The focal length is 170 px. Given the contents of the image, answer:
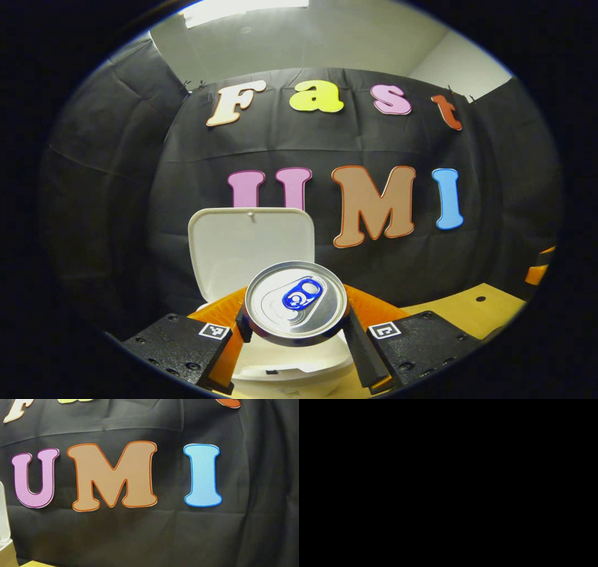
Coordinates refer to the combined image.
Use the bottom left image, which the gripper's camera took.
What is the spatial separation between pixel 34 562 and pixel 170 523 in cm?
75.9

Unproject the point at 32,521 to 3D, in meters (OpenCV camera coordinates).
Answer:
(-0.583, 0.186, 0.693)

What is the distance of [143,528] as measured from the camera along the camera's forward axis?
2.220 feet

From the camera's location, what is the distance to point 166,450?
696 mm

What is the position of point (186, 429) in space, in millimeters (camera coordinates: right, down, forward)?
(159, -270, 704)

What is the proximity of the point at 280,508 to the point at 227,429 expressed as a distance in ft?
1.60

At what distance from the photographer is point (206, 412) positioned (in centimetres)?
71.1

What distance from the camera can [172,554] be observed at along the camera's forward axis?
0.67m

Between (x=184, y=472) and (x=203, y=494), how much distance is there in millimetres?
126

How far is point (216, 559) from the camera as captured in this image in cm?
65.5

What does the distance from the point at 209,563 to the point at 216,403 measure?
0.85 meters

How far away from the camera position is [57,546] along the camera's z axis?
0.68 meters

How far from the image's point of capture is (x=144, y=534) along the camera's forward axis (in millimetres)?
675

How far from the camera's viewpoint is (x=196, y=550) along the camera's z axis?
0.66m

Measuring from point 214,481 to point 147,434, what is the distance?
1.146 feet

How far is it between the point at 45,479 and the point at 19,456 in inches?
9.71

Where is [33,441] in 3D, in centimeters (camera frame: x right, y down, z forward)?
(-57.2, -28.0, 71.6)

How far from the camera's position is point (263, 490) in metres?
0.67
